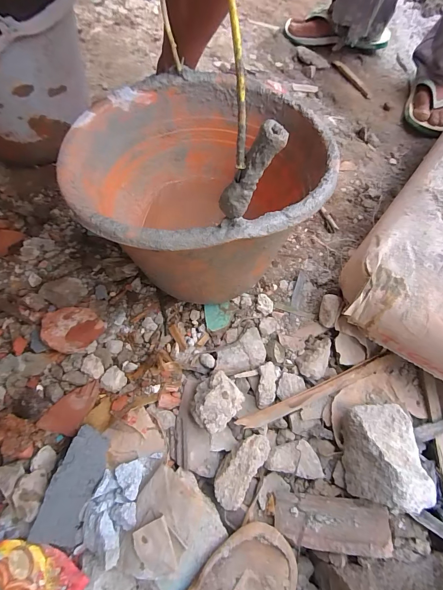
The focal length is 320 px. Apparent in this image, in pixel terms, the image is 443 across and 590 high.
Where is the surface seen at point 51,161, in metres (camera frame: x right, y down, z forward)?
(-0.299, -0.235, 0.585)

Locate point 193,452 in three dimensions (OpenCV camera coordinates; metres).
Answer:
(-0.036, 0.204, 0.404)

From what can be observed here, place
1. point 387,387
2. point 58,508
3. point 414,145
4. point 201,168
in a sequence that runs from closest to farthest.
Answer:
point 58,508 < point 387,387 < point 201,168 < point 414,145

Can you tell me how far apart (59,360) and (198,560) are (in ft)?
1.01

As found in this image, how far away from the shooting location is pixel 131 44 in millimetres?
746

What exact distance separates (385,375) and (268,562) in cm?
28.3

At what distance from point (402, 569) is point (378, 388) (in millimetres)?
209

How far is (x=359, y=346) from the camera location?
1.520 ft

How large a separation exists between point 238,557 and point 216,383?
7.88 inches

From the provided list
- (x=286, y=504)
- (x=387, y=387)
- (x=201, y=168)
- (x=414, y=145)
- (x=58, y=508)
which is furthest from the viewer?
(x=414, y=145)

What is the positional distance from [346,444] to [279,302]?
21.9cm

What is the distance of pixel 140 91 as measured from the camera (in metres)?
0.39

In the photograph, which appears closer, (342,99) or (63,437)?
(63,437)

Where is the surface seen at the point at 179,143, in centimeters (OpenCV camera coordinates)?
(-5.8, -21.0, 45.5)

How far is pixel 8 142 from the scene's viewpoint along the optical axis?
0.50 m

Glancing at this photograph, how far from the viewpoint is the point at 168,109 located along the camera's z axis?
415 millimetres

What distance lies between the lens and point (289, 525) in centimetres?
38.9

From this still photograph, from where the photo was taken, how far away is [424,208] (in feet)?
1.43

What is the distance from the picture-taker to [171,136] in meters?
0.44

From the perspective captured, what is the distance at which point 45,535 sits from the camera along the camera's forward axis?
1.137 ft

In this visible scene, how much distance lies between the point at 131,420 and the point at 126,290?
198 millimetres

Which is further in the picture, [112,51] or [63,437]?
[112,51]
